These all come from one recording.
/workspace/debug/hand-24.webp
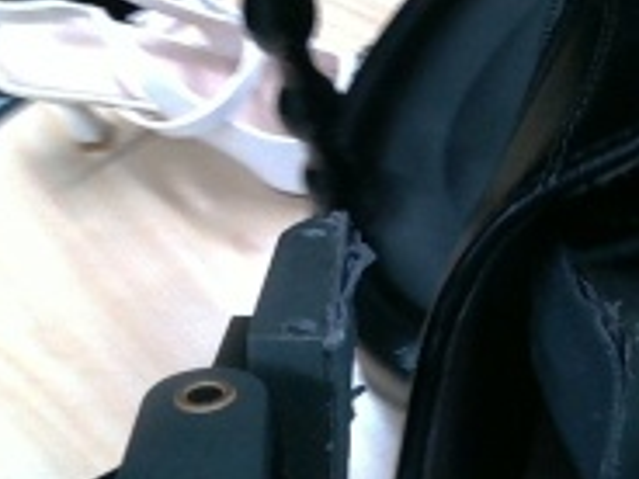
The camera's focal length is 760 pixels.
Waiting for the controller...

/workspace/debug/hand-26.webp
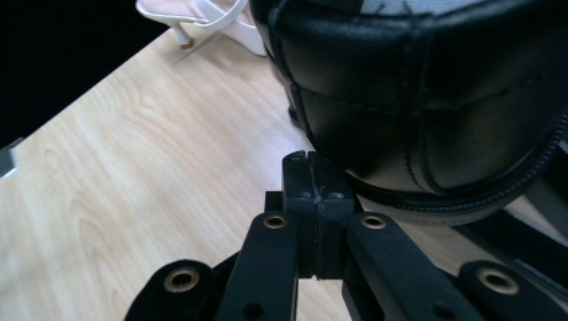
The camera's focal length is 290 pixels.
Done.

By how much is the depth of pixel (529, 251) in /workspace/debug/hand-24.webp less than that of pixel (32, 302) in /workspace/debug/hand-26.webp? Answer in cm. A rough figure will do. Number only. 17
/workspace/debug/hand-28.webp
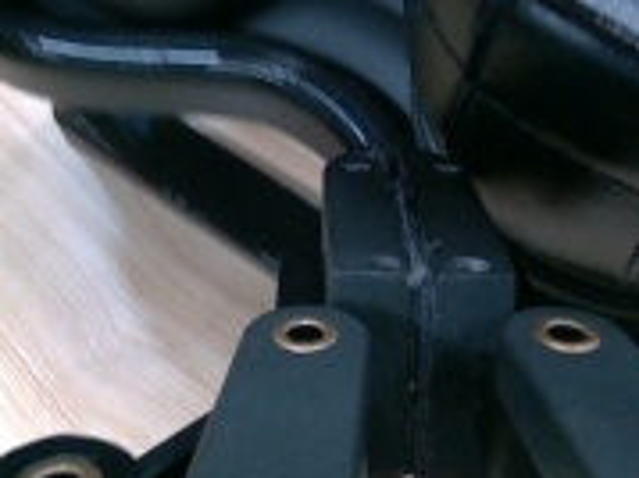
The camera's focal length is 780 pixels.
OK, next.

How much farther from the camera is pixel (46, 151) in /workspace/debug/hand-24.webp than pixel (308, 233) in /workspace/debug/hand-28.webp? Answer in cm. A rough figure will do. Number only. 14
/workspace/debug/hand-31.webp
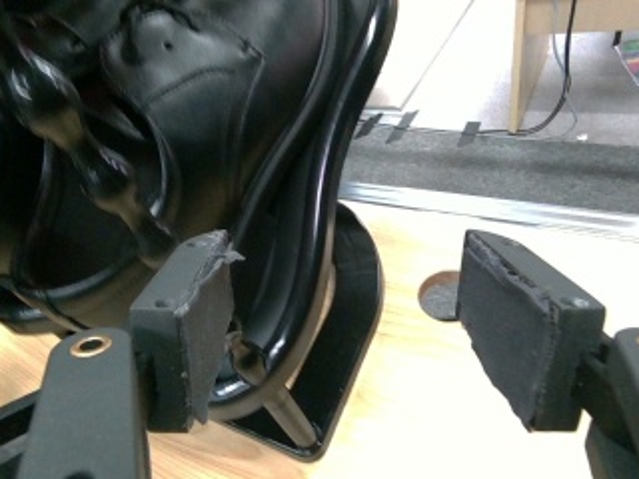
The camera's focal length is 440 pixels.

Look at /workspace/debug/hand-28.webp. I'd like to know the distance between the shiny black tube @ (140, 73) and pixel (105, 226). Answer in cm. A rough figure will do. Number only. 12
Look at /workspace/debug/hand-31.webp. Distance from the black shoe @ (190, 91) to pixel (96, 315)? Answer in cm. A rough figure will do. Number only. 11
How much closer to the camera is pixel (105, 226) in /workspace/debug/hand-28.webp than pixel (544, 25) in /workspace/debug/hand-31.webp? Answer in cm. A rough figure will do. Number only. 93
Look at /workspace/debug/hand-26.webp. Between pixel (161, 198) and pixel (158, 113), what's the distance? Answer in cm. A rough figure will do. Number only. 11
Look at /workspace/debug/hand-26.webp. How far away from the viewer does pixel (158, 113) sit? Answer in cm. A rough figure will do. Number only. 33
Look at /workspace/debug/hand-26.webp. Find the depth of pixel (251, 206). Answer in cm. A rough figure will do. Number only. 25
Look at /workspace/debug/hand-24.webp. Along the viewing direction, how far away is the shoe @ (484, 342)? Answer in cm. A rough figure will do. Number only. 10
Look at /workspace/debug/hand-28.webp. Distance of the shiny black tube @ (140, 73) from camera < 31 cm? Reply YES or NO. YES
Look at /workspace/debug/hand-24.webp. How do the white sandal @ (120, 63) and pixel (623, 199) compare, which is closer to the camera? pixel (623, 199)
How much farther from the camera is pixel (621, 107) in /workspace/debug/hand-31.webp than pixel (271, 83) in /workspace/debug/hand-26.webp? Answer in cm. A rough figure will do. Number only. 113
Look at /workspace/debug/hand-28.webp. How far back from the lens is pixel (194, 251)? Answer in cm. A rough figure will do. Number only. 28
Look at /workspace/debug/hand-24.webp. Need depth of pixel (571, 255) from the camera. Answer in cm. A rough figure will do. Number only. 9
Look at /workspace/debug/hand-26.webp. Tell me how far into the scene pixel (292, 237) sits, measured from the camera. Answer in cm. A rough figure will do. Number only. 7
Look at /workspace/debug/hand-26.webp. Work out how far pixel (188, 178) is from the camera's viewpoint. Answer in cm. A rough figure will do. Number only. 28
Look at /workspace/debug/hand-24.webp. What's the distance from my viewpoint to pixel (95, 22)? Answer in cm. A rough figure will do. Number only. 33
